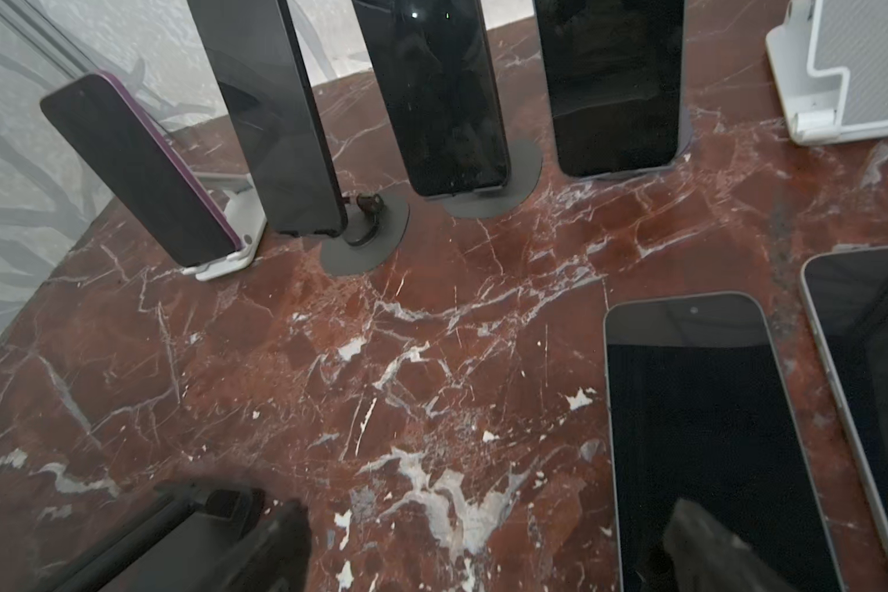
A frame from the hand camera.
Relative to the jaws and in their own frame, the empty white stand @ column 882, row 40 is 20cm right, 11cm up and 16cm forward.
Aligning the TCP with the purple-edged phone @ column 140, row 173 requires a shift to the left.
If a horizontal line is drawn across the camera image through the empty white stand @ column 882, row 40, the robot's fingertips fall below it.
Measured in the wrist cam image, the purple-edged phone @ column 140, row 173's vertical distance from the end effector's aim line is 3cm up.
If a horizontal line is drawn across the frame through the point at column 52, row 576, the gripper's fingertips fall above it.
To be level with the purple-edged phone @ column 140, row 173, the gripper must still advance 27cm.
